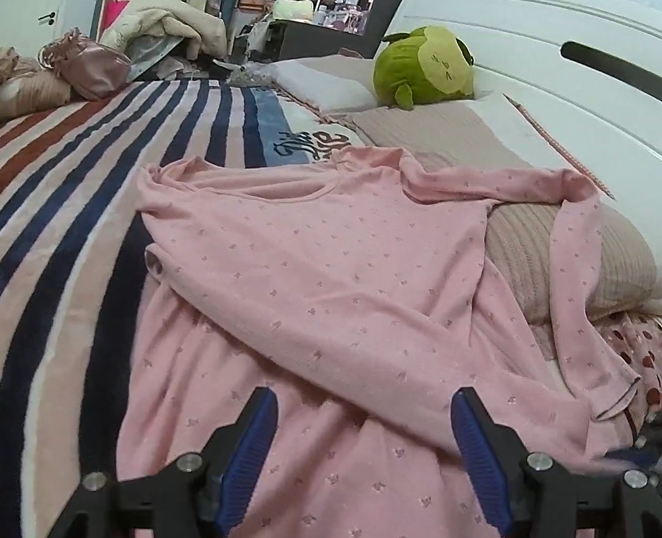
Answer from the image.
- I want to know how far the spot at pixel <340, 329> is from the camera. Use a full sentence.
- Seen from the camera, the spot at pixel <340, 329> lies at a depth of 222 mm.
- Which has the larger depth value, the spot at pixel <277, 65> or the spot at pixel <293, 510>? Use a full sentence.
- In terms of distance to the camera, between the spot at pixel <277, 65> and the spot at pixel <293, 510> the larger belongs to the spot at pixel <277, 65>.
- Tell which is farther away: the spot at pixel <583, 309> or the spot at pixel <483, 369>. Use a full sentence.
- Of the pair the spot at pixel <583, 309> and the spot at pixel <483, 369>, the one farther out is the spot at pixel <583, 309>.
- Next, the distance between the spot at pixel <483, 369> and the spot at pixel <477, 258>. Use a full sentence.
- The spot at pixel <483, 369> and the spot at pixel <477, 258> are 121 mm apart.
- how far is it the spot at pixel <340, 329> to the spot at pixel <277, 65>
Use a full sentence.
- Measured in 3D, the distance from the spot at pixel <340, 329> to the spot at pixel <277, 65> is 1171 mm.
